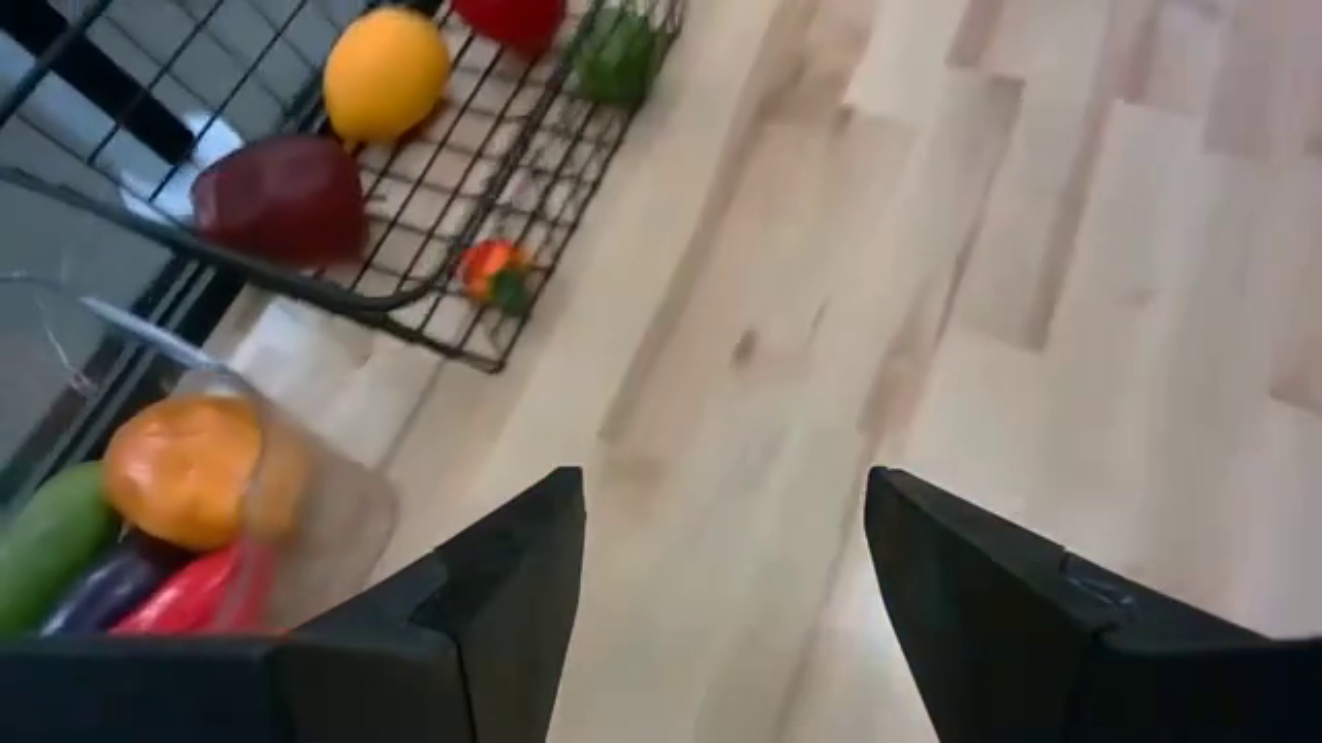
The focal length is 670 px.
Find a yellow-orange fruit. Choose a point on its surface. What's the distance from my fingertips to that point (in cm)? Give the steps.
Where the fingertips would meet: pixel (729, 494), depth ≈ 11.0 cm
Yellow-orange fruit: pixel (387, 67), depth ≈ 35.4 cm
Forward = object depth − fingertip depth = 35.4 − 11.0 = 24.4 cm
Right of the fingertips ≈ -15.9 cm
Down from the fingertips ≈ -18.5 cm
Total distance = √(forward² + right² + down²) = √(24.4² + (-15.9)² + (-18.5)²) = 34.5 cm
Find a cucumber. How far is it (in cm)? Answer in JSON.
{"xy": [42, 539], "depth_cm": 28.3}
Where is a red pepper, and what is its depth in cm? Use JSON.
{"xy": [186, 589], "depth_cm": 26.0}
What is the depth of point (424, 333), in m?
0.315
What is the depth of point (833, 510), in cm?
28.9
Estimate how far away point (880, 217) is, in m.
0.338
